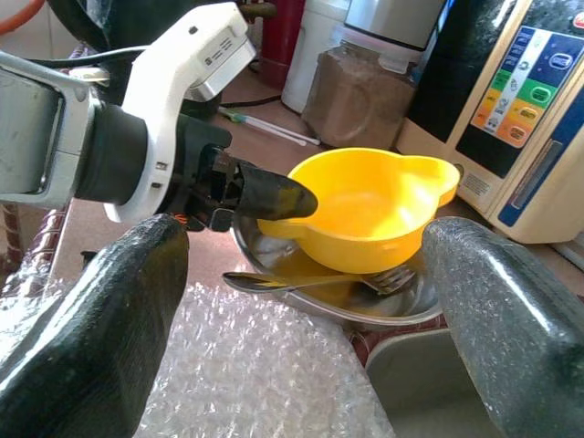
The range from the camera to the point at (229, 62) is 194mm.
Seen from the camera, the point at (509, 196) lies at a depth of 359mm.
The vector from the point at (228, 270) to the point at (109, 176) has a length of 95mm.
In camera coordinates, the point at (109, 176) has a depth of 166mm.
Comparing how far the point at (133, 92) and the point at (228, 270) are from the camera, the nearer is the point at (133, 92).
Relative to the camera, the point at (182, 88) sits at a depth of 179mm.
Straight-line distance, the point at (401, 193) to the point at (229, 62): 156mm.
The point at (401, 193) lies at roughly 275mm from the camera.
